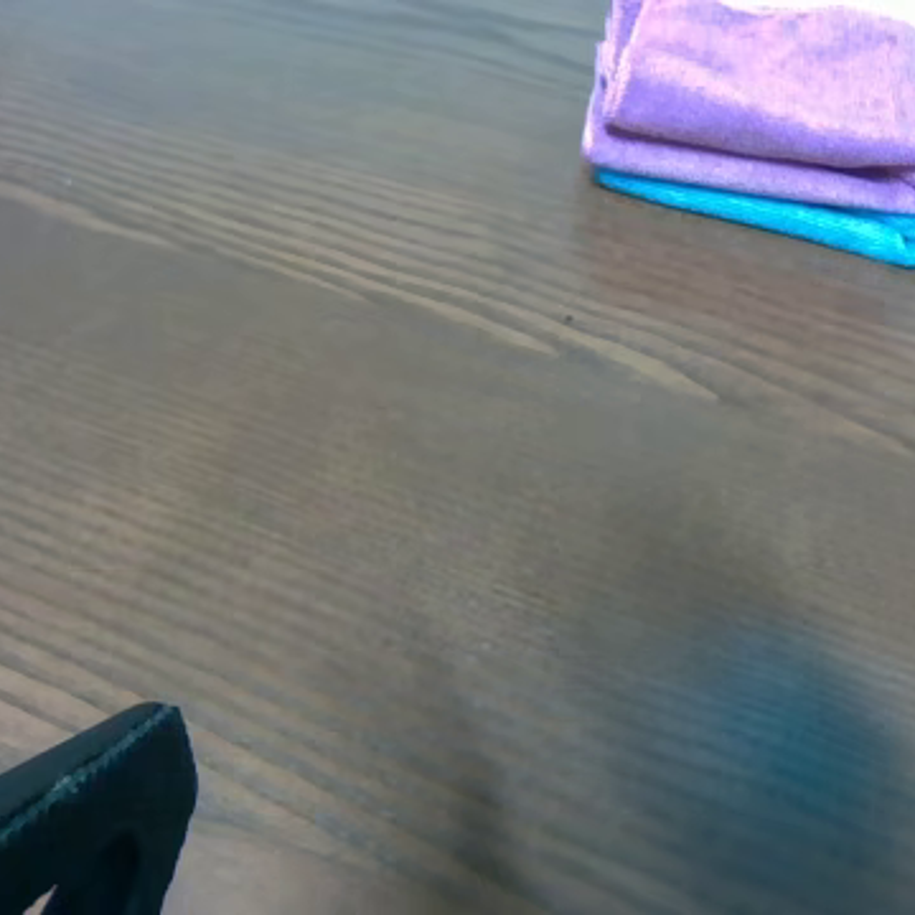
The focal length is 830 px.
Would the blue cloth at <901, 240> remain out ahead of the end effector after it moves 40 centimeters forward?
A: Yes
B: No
B
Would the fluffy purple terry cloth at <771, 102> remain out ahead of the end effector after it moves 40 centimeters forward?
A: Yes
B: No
B
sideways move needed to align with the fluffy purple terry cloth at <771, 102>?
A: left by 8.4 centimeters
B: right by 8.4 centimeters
B
